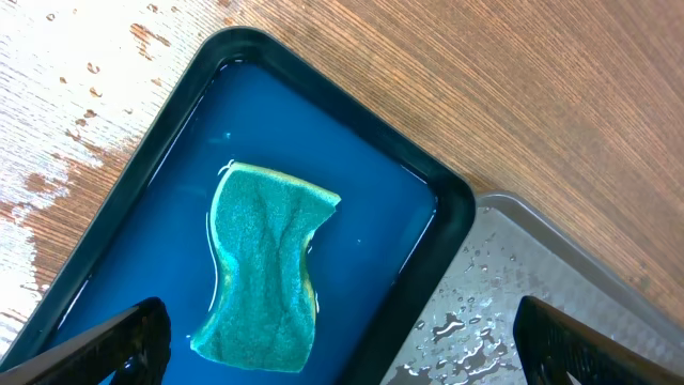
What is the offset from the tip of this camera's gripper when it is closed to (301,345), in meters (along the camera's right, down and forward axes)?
(-0.024, 0.059, 0.116)

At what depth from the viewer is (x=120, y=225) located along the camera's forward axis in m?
0.20

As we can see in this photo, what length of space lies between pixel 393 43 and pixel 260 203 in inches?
5.65

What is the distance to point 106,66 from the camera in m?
0.19

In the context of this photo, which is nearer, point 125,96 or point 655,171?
point 125,96

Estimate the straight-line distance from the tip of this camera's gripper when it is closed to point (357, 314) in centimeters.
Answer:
16.2

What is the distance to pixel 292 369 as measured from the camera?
0.21 meters

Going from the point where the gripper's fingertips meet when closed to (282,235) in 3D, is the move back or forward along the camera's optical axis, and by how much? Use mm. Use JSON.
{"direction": "forward", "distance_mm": 103}

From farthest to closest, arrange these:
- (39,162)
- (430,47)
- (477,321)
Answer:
(477,321) → (430,47) → (39,162)

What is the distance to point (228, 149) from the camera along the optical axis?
0.21 m

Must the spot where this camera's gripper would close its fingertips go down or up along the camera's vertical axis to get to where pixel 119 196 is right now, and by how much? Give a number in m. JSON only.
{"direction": "up", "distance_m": 0.032}

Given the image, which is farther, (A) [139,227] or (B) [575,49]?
(B) [575,49]

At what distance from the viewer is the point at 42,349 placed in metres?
0.19

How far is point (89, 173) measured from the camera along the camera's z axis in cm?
19.4

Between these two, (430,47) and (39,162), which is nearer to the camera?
(39,162)

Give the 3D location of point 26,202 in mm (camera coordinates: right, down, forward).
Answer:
(-172, 5, 187)

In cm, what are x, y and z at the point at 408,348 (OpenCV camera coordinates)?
(5.1, 11.9, 26.6)

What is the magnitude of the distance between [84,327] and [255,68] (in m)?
0.18

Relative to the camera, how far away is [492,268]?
0.916 feet

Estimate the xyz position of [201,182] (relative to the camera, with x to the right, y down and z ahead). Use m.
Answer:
(-0.085, -0.007, 0.209)

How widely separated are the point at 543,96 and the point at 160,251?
0.996 ft

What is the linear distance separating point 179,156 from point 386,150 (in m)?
0.13

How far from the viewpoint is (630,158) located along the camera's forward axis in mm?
314

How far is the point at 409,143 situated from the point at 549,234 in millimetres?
167

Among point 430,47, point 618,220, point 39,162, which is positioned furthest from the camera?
point 618,220

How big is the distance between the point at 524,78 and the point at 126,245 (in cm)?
30.4

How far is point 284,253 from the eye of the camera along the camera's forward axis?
0.655 feet
